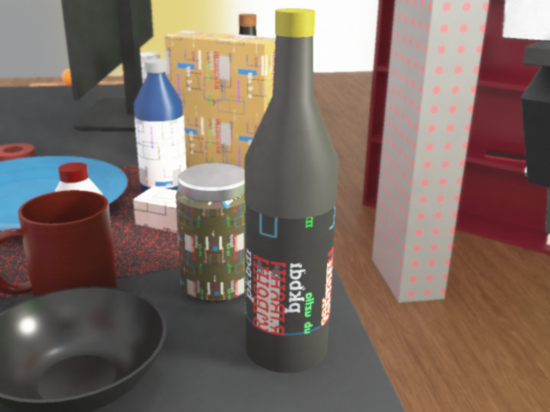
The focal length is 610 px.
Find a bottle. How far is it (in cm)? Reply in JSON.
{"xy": [290, 211], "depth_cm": 47.1}
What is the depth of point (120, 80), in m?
4.945
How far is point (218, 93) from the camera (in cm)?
90.3
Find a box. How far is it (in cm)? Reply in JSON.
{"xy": [220, 91], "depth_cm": 90.1}
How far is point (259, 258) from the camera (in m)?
0.498
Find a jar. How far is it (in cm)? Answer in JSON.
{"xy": [211, 231], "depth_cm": 59.4}
